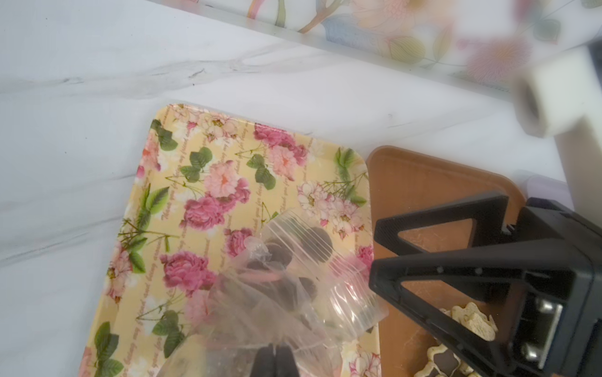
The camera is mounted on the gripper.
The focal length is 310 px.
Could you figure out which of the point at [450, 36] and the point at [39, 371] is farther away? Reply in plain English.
Of the point at [450, 36] and the point at [39, 371], the one with the larger depth is the point at [450, 36].

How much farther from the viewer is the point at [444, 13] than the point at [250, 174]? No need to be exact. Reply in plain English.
The front-to-back separation from the point at [250, 174] back to the point at [444, 13] is 13 cm.

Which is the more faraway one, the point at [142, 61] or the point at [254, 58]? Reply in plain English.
Between the point at [254, 58] and the point at [142, 61], the one that lies farther from the camera is the point at [254, 58].

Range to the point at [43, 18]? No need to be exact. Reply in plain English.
Along the camera's viewing axis, the point at [43, 18] is 28 cm out.

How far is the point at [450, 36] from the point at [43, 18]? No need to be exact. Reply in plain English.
As the crow flies, the point at [450, 36] to the point at [43, 18] is 48 cm.

